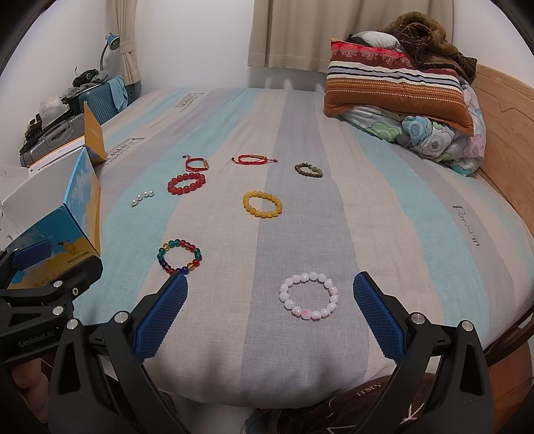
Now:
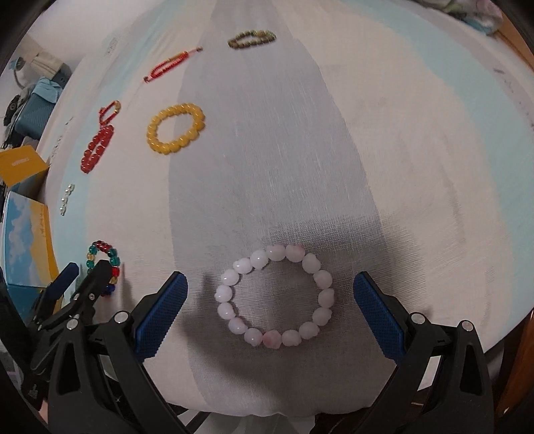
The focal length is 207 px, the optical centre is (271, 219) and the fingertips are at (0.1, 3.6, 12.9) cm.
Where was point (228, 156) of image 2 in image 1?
[294, 231]
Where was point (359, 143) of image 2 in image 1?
[355, 242]
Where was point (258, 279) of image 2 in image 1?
[302, 286]
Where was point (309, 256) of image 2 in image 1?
[329, 280]
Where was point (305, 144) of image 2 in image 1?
[331, 236]
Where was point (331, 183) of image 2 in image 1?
[340, 255]
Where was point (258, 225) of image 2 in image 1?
[305, 264]
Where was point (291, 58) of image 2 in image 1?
[329, 192]
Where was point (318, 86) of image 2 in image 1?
[341, 212]
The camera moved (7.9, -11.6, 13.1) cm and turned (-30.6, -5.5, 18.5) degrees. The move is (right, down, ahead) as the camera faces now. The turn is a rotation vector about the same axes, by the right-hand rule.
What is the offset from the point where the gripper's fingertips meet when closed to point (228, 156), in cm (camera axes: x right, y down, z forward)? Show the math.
Same point in image 1: (294, 231)
Lens distortion: small
With the camera's turn undone = (294, 231) rotated by (30.6, 5.5, -18.5) degrees = (302, 100)
Parallax in x = 302 - 228 = 74 px
Pixels from centre = 302 - 271 = 31 px
Depth = (focal length * move right - pixels from centre * move ahead) / parallax = (207 * 7.9 - 31 * 13.1) / 74 = (1635.3 - 406.1) / 74 = 1229.2 / 74 = 16.6 cm
Right of the camera ~ -3.7 cm
Down from the camera ~ -5.3 cm
Offset = (right, down, depth) - fingertips = (-3.7, -5.3, 16.6) - (0.1, 3.6, 12.9) = (-3.8, -8.9, 3.7) cm
Between the fingers? no
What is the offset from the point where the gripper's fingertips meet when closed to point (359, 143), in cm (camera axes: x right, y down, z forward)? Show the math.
Same point in image 1: (355, 242)
Lens distortion: too large to triangulate
Depth by eye ~ 14.0 cm
Right of the camera ~ 6.7 cm
Down from the camera ~ -5.8 cm
Offset = (right, down, depth) - fingertips = (6.7, -5.8, 14.0) - (0.1, 3.6, 12.9) = (6.6, -9.4, 1.1) cm
Between the fingers? no
